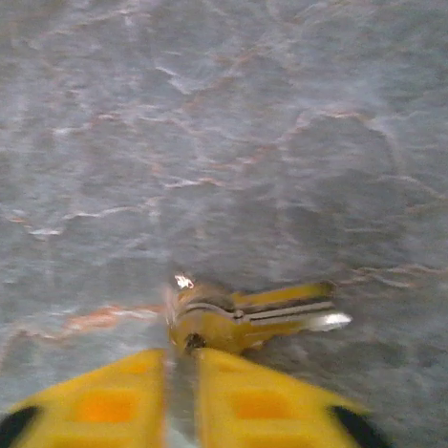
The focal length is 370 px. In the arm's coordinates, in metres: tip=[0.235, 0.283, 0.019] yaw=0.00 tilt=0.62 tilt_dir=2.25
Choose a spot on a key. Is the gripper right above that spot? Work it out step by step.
Key: at (255, 315)
Spot straight below the gripper: (189, 362)
Gap right in the image ~ 0.017 m
Gap up in the image ~ 0.014 m
Image right, in the arm's axes = (cos(yaw), sin(yaw)) = (cos(0.00), sin(0.00)) = (1.000, 0.000)
Image up, in the arm's axes = (-sin(yaw), cos(yaw)) = (0.000, 1.000)
Move = gap right * image right + gap up * image up = 0.017 * (1.000, 0.000) + 0.014 * (0.000, 1.000) = (0.017, 0.014) m
Target = tip + move = (0.235, 0.283) + (0.017, 0.014) = (0.252, 0.297) m
Distance to move = sqrt(0.017**2 + 0.014**2) = 0.022 m
Lined up (within 0.02 m)? 0.022 >= 0.02, so no
